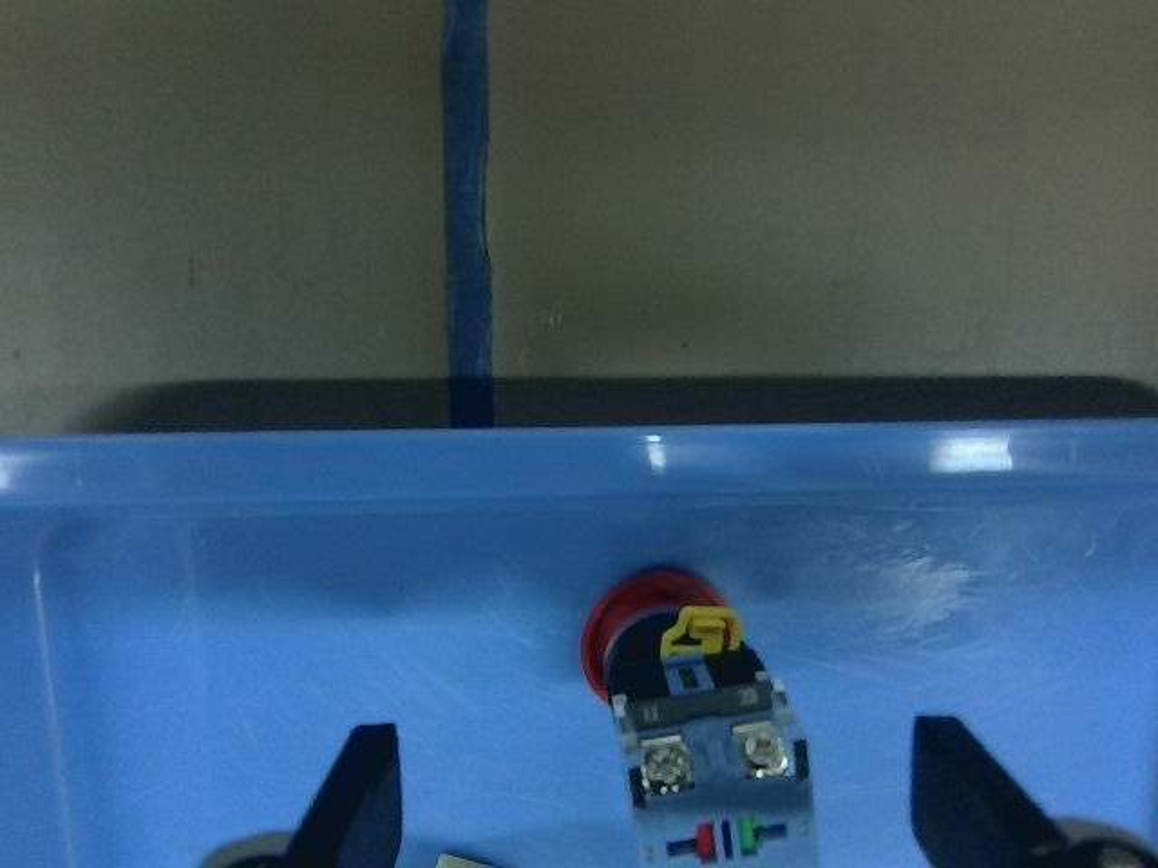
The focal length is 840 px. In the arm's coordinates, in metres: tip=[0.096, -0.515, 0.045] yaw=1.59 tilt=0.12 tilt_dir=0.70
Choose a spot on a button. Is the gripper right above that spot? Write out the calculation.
Button: pixel (650, 639)
Going straight down, the gripper lands at: (648, 737)
Error right in the picture ≈ 0.001 m
Error up in the picture ≈ 0.015 m
Picture right, in the arm's axes = (cos(yaw), sin(yaw)) = (cos(1.59), sin(1.59)) = (-0.019, 1.000)
Picture up, in the arm's axes = (-sin(yaw), cos(yaw)) = (-1.000, -0.019)
Move = error right × picture right + error up × picture up = 0.001 × (-0.019, 1.000) + 0.015 × (-1.000, -0.019) = (-0.015, 0.001) m
Goal = tip + move = (0.096, -0.515) + (-0.015, 0.001) = (0.081, -0.514) m
Length of the move = √((-0.015)² + 0.001²) = 0.015 m
Lined up (within 0.02 m)? 0.015 < 0.02, so yes
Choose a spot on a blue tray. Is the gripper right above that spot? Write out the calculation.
Blue tray: pixel (163, 599)
Going straight down, the gripper lands at: (648, 737)
Error right in the picture ≈ -0.108 m
Error up in the picture ≈ 0.013 m
Picture right, in the arm's axes = (cos(yaw), sin(yaw)) = (cos(1.59), sin(1.59)) = (-0.019, 1.000)
Picture up, in the arm's axes = (-sin(yaw), cos(yaw)) = (-1.000, -0.019)
Move = error right × picture right + error up × picture up = -0.108 × (-0.019, 1.000) + 0.013 × (-1.000, -0.019) = (-0.011, -0.108) m
Goal = tip + move = (0.096, -0.515) + (-0.011, -0.108) = (0.085, -0.623) m
Length of the move = √((-0.011)² + (-0.108)²) = 0.109 m
Lined up (within 0.02 m)? 0.109 ≥ 0.02, so no
